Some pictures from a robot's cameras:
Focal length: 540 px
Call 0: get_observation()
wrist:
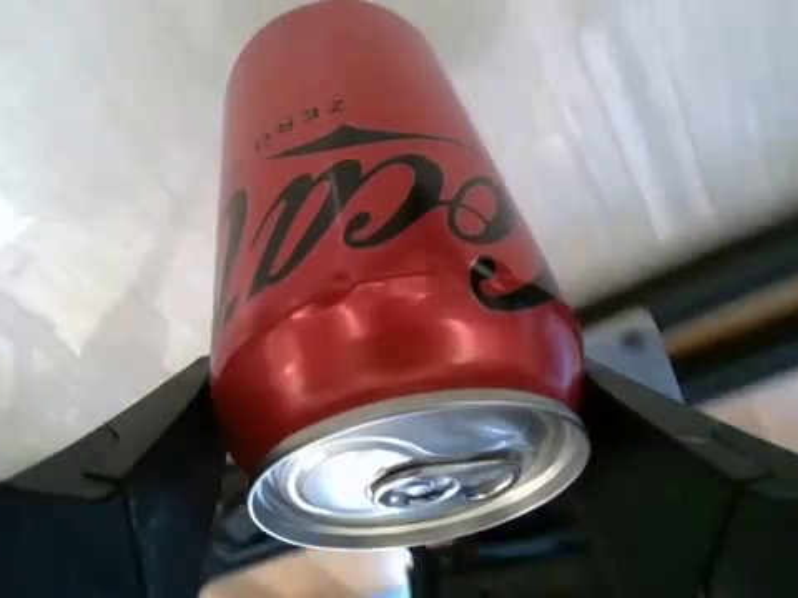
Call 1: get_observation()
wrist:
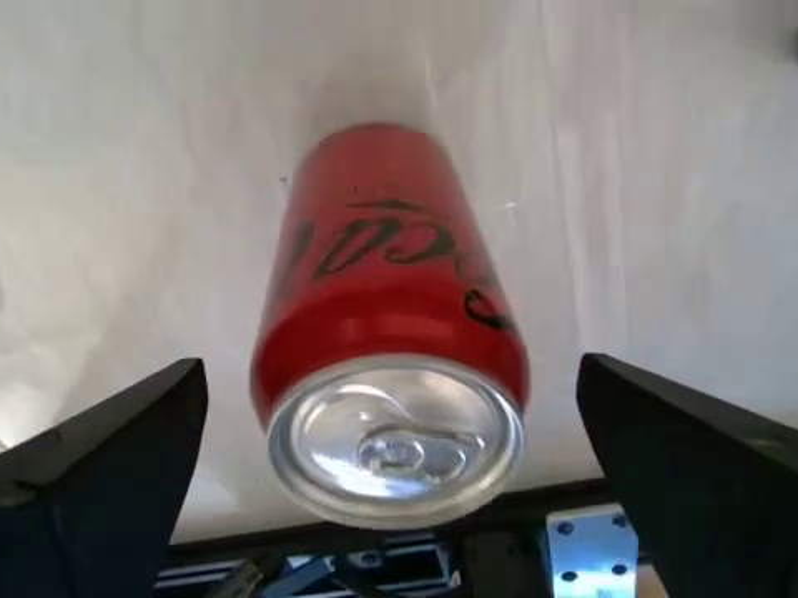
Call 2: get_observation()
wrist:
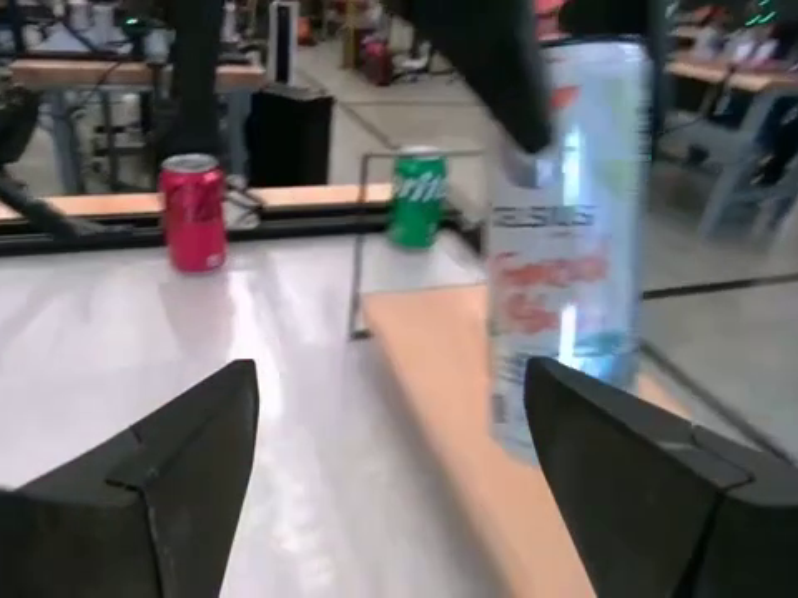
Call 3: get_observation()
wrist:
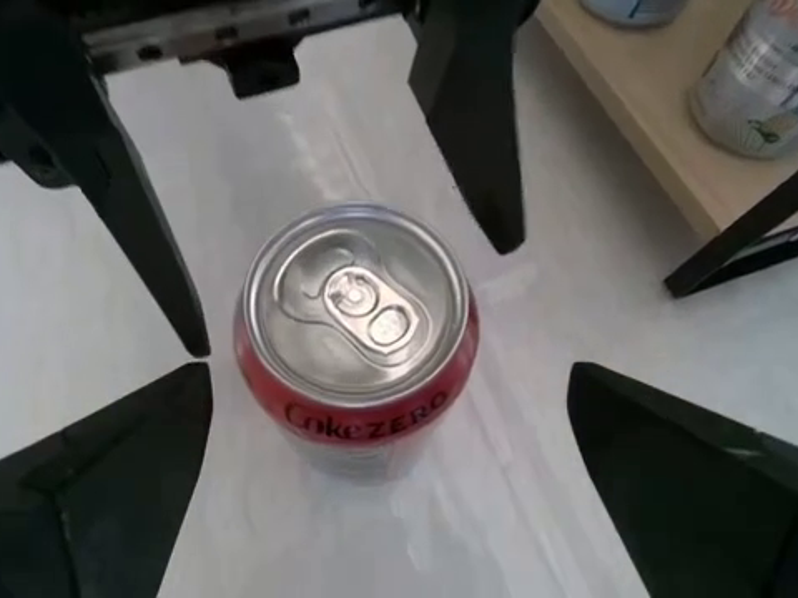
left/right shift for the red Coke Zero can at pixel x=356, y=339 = 0.8 centimetres left
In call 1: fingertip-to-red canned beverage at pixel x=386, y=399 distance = 0.4 centimetres
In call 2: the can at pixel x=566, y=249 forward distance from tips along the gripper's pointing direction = 8.8 centimetres
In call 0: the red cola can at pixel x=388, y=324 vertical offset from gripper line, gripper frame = 2.6 centimetres up
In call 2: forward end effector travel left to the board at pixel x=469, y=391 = 25.7 centimetres
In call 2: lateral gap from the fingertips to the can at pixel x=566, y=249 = 6.8 centimetres right
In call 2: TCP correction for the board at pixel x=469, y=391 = 8.3 centimetres right, 15.4 centimetres down
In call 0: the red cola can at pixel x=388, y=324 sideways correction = 0.5 centimetres left
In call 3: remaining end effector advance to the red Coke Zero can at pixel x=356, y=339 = 1.6 centimetres
